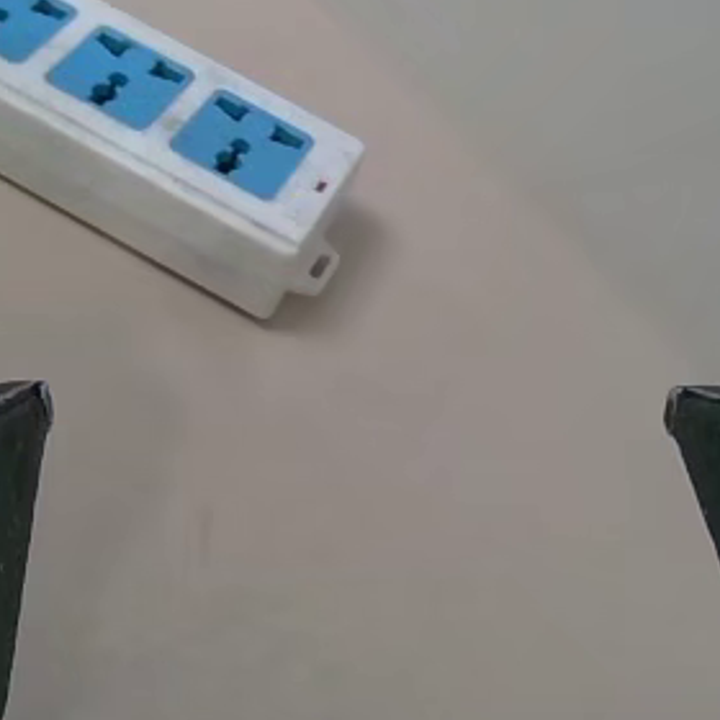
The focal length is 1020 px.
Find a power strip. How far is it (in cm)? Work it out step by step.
Location: (145, 137)
Opposite edges: (16, 184), (113, 8)
Size in the image = sqrt((113 - 16)^2 + (184 - 8)^2) = 201 px
True size ≈ 5.8 cm
Distance = focal length * true size / size in the image = 1020 * 5.8 / 201 = 29.4 cm
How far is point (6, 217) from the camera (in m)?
0.291
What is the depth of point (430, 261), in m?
0.329
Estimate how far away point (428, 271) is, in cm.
32.7
